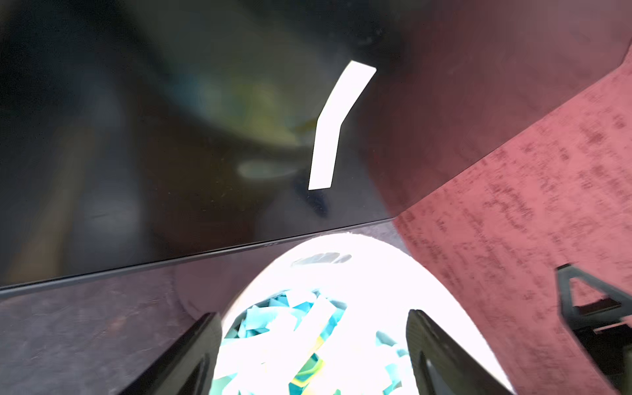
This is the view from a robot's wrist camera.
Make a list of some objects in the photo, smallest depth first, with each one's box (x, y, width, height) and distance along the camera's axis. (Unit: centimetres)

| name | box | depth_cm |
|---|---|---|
| glossy black panel | [0, 0, 410, 286] | 9.2 |
| white paper strip | [308, 61, 68, 129] | 11.7 |
| white bin | [222, 233, 293, 160] | 24.3 |

